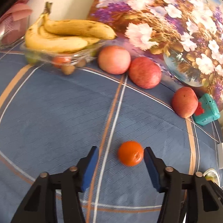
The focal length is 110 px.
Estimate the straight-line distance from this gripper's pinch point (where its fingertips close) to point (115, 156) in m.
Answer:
0.02

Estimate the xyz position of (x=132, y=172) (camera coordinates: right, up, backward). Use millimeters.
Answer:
(30, -89, -133)

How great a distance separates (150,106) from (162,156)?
4.02 inches

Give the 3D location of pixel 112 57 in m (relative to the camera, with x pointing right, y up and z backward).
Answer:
(0.000, 0.106, -0.188)

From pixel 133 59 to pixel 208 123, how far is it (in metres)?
0.38

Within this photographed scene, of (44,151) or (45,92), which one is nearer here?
(44,151)

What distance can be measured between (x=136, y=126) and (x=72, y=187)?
138 millimetres

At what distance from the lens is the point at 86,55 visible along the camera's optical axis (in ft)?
0.54

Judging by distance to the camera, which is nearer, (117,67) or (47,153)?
(47,153)

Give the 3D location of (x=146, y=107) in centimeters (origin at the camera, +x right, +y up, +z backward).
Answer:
(6.8, 0.8, -19.9)

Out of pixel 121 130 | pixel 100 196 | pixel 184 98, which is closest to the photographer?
pixel 100 196

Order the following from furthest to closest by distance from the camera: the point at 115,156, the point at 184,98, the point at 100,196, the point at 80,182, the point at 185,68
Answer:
the point at 185,68, the point at 184,98, the point at 115,156, the point at 100,196, the point at 80,182

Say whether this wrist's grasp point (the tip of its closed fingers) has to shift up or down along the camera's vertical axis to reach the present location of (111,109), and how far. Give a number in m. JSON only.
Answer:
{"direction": "up", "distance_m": 0.050}

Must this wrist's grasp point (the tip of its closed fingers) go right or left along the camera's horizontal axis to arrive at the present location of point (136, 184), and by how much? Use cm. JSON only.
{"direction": "right", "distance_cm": 2.5}

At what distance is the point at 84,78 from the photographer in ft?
0.62

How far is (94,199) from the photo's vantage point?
0.329 ft

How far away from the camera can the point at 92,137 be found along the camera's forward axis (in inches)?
5.64

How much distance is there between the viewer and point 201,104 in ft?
0.76

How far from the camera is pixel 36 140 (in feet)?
0.38

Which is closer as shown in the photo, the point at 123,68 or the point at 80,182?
the point at 80,182

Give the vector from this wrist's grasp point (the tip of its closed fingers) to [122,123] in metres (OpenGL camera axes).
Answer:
(0.007, 0.027, -0.040)

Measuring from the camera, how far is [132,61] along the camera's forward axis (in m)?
0.21

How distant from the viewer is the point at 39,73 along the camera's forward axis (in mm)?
167

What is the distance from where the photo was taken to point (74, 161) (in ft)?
0.39

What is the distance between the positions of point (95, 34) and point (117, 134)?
181mm

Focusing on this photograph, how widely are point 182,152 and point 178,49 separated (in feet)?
0.81

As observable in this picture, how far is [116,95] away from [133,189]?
16.1 centimetres
